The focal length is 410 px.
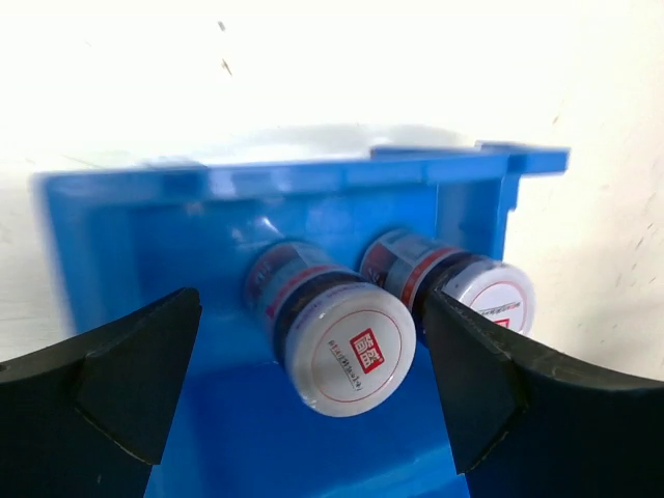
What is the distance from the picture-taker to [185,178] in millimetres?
122

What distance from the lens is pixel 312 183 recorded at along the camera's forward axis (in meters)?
0.139

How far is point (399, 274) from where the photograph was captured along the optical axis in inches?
9.32

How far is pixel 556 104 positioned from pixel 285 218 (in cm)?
24.0

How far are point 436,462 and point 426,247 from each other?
114 millimetres

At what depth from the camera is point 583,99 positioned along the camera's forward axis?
33.1 cm

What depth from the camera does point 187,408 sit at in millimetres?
227

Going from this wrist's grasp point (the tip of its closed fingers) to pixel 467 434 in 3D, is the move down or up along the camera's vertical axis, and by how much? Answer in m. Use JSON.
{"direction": "down", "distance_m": 0.030}

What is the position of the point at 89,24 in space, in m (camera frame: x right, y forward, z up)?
(-0.110, 0.189, 0.107)

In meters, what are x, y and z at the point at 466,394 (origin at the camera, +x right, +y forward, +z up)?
(0.037, 0.104, -0.037)

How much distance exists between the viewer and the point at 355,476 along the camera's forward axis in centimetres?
18.5

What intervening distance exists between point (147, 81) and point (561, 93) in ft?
0.995

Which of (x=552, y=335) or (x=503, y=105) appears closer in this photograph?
(x=503, y=105)

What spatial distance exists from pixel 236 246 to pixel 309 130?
0.083 meters

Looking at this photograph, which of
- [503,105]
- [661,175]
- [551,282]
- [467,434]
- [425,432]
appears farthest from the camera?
[661,175]

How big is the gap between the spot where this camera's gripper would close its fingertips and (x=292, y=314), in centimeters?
3.5

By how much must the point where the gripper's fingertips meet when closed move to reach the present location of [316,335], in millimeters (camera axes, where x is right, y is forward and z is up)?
(2, 19, -17)

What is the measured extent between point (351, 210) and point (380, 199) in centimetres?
2.2

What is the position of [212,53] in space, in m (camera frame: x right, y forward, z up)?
(-0.059, 0.213, 0.105)

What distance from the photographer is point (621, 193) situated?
1.256 feet

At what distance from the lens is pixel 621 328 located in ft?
1.455

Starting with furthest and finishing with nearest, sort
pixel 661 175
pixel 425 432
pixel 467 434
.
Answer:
pixel 661 175 → pixel 425 432 → pixel 467 434

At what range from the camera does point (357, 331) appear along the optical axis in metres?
0.176

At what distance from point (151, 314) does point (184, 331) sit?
0.077 feet

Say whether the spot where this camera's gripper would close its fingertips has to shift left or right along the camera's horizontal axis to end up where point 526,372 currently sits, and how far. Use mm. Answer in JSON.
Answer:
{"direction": "right", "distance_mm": 42}

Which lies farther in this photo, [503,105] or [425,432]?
[503,105]

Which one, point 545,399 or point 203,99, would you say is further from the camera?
point 203,99
